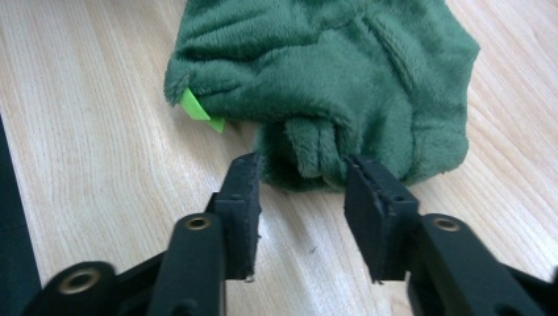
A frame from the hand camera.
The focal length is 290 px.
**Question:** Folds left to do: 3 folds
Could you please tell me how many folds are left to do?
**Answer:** There are 3 folds left to do.

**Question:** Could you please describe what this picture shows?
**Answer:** The picture shows a black two-fingered gripper reaching towards a crumpled, dark green plush fabric on a pale wood-grain surface.

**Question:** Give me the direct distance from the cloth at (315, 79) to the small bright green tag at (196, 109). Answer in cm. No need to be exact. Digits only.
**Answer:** 6

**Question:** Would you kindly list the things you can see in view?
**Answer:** I can see a dark green fuzzy cloth with a bright green tag, a light wood-grain surface and two black gripper fingers.

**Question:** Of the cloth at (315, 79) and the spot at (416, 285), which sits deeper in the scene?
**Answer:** cloth at (315, 79)

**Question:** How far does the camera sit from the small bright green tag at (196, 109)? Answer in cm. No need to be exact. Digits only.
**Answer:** 13

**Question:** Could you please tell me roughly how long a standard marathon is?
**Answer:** A standard marathon is about 42.2 kilometres long.

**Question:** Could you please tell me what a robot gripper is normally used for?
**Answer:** A robot gripper is normally used for grasping, holding and moving objects.

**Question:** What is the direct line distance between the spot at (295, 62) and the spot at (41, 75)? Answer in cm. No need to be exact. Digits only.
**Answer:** 13

